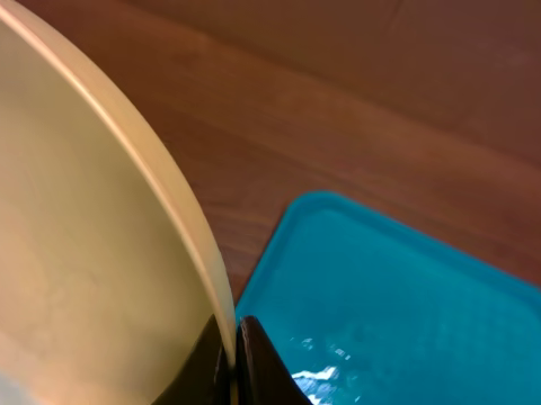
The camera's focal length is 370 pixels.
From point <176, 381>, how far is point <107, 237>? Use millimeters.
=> Roughly 49 millimeters in a straight line.
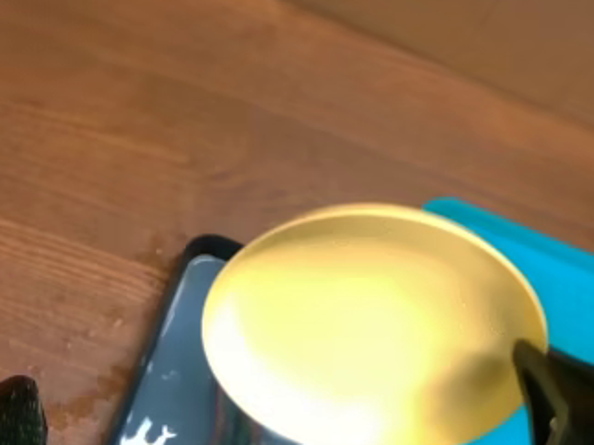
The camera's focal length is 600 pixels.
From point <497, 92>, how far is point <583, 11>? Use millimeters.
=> Roughly 149 millimeters in a straight line.
